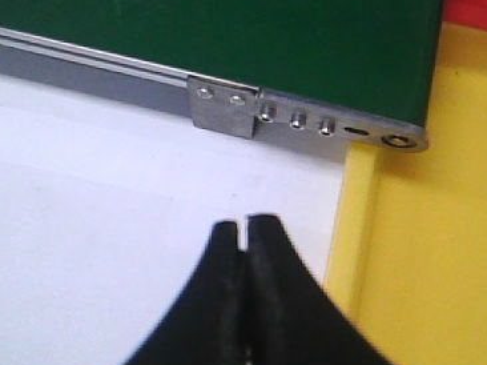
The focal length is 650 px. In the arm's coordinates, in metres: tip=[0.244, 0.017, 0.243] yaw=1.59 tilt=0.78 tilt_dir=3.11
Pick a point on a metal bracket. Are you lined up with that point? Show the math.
Metal bracket: pixel (222, 107)
Spot straight below the gripper: (236, 345)
Error right in the image ≈ -0.006 m
Error up in the image ≈ 0.105 m
Image right, in the arm's axes = (cos(yaw), sin(yaw)) = (cos(1.59), sin(1.59)) = (-0.019, 1.000)
Image up, in the arm's axes = (-sin(yaw), cos(yaw)) = (-1.000, -0.019)
Move = error right × image right + error up × image up = -0.006 × (-0.019, 1.000) + 0.105 × (-1.000, -0.019) = (-0.105, -0.008) m
New position = tip + move = (0.244, 0.017) + (-0.105, -0.008) = (0.139, 0.009) m
Distance to move = √((-0.105)² + (-0.008)²) = 0.105 m
Lined up (within 0.02 m)? 0.105 ≥ 0.02, so no
